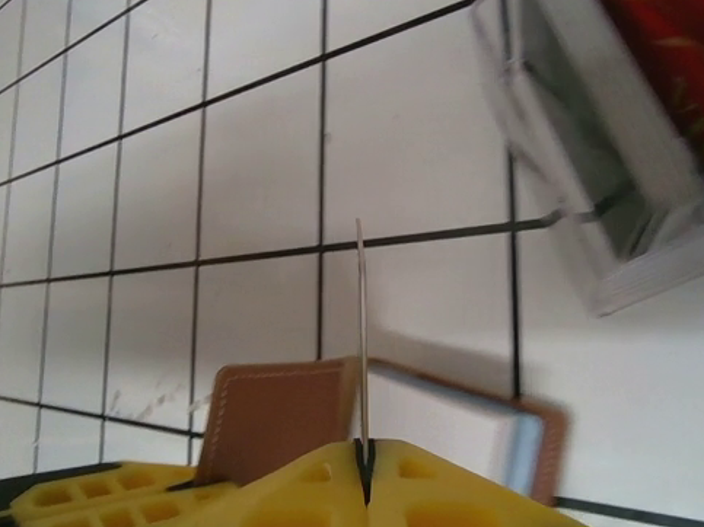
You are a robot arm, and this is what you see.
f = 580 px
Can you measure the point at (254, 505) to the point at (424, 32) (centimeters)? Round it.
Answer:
23 centimeters.
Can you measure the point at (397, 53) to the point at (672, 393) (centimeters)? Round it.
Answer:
18 centimeters.
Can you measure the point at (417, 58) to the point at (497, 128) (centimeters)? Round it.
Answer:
6 centimeters.
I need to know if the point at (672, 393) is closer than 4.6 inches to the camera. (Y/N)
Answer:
N.
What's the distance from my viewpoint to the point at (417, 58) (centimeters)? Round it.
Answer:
26 centimeters.
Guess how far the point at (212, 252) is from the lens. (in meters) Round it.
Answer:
0.34 meters.
